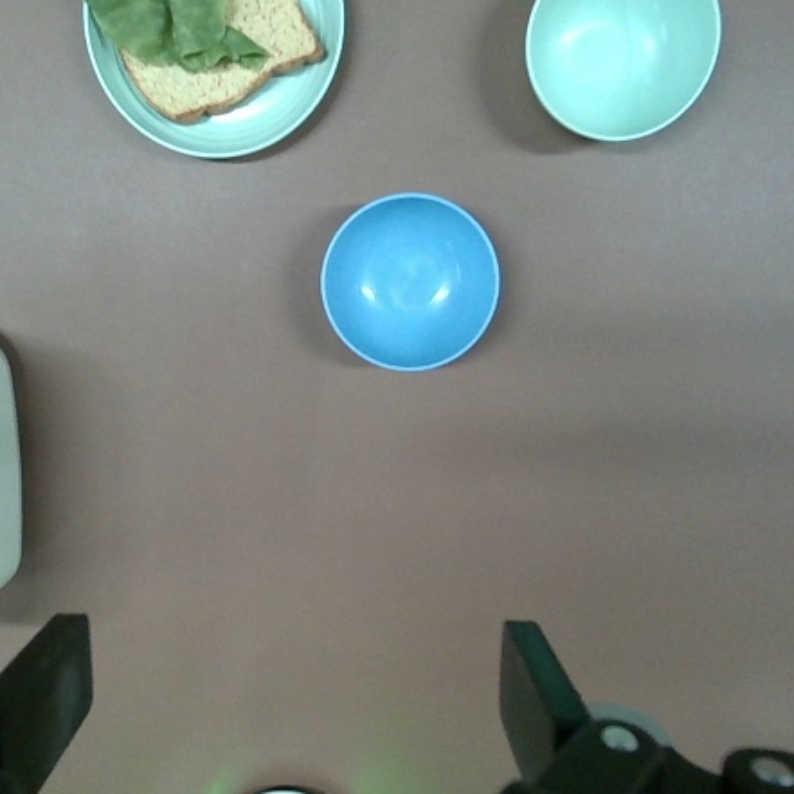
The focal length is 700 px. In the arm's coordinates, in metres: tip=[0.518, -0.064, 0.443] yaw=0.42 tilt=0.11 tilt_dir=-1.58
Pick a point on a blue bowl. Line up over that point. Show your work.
Blue bowl: pixel (409, 283)
Spot straight below the gripper: (351, 370)
Error right in the image ≈ 0.050 m
Error up in the image ≈ 0.074 m
Image right, in the arm's axes = (cos(yaw), sin(yaw)) = (cos(0.42), sin(0.42)) = (0.913, 0.408)
Image up, in the arm's axes = (-sin(yaw), cos(yaw)) = (-0.408, 0.913)
Move = error right * image right + error up * image up = 0.050 * (0.913, 0.408) + 0.074 * (-0.408, 0.913) = (0.015, 0.088) m
Goal = tip + move = (0.518, -0.064) + (0.015, 0.088) = (0.533, 0.024) m
Length of the move = sqrt(0.015^2 + 0.088^2) = 0.089 m
Lined up before the move (within 0.02 m)? 0.089 >= 0.02, so no
